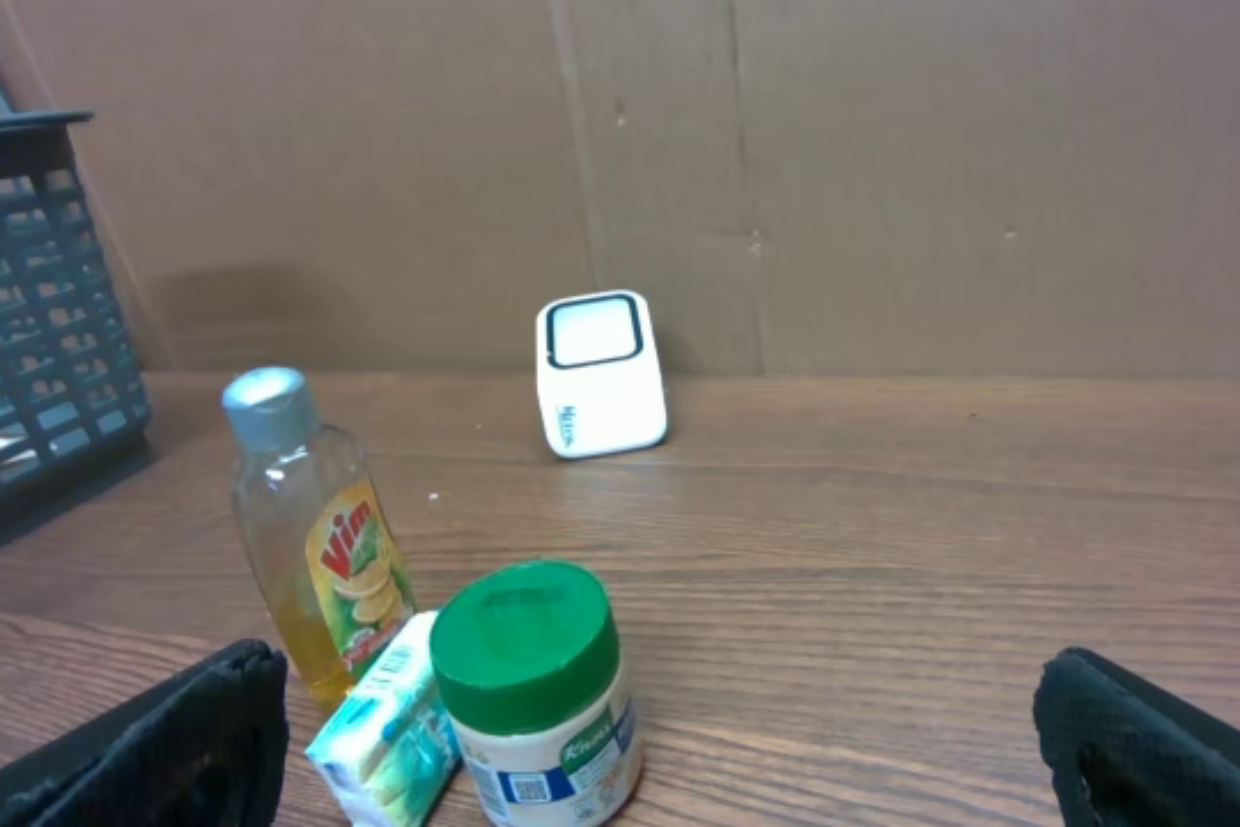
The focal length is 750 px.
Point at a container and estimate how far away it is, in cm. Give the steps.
Location: (524, 639)
Edge pixels: (454, 720), (625, 677)
Size in pixels = √((625 - 454)² + (720 - 677)²) = 176 px
True size ≈ 6.0 cm
Depth = focal length × true size / size in pixels = 750 × 6.0 / 176 = 25.6 cm
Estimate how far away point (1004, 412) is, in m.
0.539
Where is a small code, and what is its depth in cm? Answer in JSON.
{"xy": [485, 779], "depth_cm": 26.3}
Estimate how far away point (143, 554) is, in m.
0.507
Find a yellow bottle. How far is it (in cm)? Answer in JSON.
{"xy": [327, 561], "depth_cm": 30.1}
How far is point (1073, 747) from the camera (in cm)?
8.7
